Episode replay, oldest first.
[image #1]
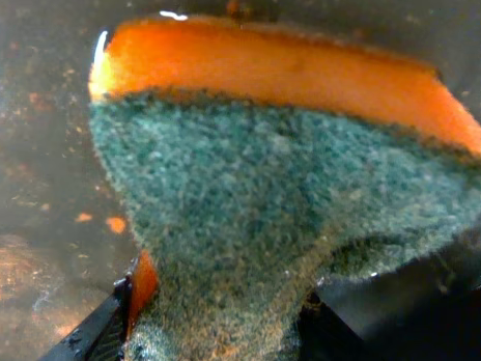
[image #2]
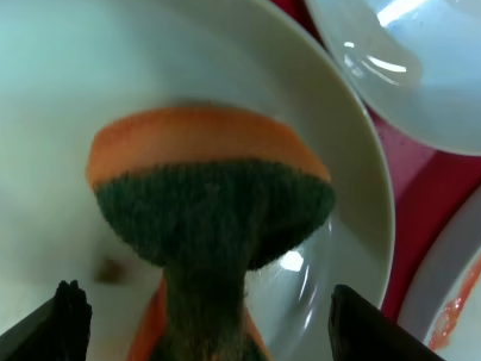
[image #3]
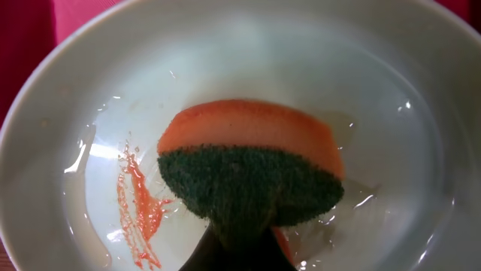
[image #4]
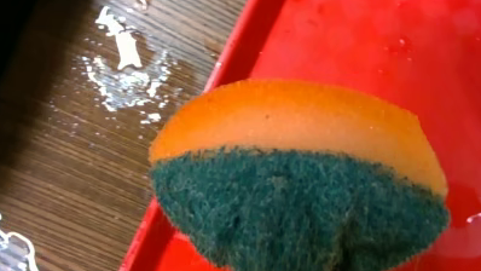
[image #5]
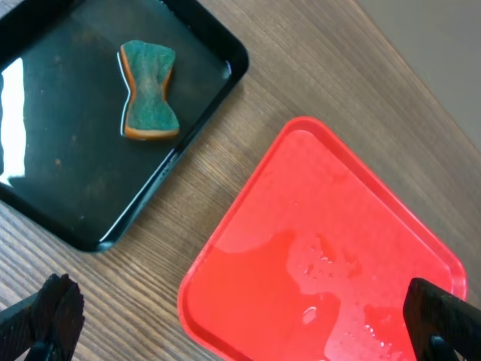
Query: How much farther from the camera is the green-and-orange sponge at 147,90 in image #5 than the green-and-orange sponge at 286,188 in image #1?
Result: 256 millimetres
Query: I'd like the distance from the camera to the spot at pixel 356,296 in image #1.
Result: 105 millimetres
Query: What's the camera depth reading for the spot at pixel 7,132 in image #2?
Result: 85 millimetres
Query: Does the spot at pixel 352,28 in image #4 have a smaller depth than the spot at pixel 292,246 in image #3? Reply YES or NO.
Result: NO
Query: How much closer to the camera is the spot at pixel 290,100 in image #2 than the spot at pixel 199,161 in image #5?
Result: 259 millimetres
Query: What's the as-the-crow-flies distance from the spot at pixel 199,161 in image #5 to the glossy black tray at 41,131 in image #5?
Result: 154 millimetres
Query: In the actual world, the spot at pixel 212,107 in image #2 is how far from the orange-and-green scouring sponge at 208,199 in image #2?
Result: 35 millimetres
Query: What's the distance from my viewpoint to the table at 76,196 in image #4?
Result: 197 millimetres
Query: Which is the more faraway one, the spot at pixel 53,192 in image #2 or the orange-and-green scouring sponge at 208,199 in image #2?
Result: The spot at pixel 53,192 in image #2
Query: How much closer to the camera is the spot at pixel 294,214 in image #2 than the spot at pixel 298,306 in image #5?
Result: 307 millimetres
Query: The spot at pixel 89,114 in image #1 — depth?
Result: 63 millimetres
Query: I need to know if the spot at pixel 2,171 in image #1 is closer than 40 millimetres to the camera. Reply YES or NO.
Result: NO
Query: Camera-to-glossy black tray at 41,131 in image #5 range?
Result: 299 millimetres
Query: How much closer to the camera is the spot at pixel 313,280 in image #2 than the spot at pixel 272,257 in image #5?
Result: 242 millimetres
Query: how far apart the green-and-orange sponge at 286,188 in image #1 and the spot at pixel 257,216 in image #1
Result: 8 millimetres
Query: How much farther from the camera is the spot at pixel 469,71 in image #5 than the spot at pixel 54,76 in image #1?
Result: 440 millimetres
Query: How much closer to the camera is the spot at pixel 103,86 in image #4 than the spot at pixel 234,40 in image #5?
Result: 159 millimetres
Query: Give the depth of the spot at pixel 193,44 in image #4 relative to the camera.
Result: 194 millimetres
